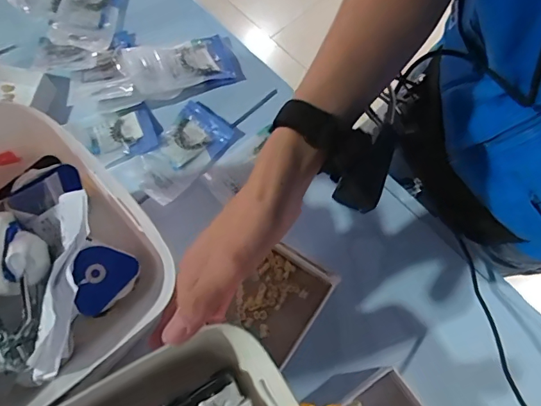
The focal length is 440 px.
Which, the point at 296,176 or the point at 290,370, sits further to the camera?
the point at 290,370

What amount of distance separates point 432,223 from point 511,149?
0.153 meters

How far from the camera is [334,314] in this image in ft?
1.694

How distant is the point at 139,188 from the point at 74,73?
179 millimetres

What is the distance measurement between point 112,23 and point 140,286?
0.429 meters

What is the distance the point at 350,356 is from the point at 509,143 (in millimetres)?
284

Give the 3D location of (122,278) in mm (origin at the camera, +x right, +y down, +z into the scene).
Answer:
(-134, 68, 392)

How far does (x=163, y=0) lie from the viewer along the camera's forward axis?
69.4 cm

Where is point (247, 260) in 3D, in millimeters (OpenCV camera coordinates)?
(-16, 39, 295)

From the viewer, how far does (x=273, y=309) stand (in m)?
0.512

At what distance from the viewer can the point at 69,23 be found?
625 mm

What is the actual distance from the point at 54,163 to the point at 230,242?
0.664 ft

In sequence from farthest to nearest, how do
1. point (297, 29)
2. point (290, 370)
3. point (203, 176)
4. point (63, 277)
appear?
point (297, 29)
point (203, 176)
point (290, 370)
point (63, 277)

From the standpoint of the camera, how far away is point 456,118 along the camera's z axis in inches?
18.45

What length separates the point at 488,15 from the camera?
1.190ft

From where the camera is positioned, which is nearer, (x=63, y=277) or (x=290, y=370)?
(x=63, y=277)

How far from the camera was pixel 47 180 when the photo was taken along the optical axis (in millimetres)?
377

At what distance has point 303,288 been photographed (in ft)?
1.699

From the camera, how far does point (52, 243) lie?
15.23 inches

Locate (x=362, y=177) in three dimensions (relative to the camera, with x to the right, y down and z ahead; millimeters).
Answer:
(70, -19, 334)

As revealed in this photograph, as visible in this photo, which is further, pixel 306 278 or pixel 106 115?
pixel 106 115

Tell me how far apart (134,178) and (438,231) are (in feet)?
1.297

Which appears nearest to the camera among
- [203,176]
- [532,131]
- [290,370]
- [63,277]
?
[63,277]
